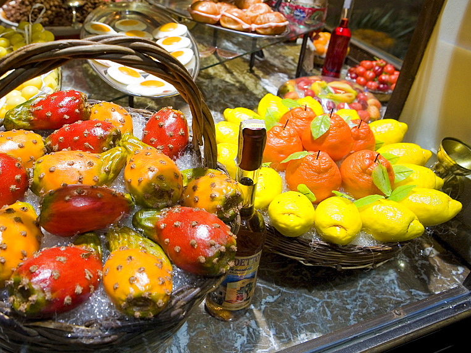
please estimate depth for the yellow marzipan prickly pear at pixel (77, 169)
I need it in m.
0.393 m
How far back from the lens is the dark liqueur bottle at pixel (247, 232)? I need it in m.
0.445 m
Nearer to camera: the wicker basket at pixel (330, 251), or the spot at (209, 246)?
the spot at (209, 246)
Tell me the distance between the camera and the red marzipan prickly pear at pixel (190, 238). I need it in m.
0.356 m
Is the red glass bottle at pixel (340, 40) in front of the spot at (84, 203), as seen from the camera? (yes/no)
no
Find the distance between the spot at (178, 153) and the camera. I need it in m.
0.481 m
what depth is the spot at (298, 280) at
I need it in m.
0.533 m
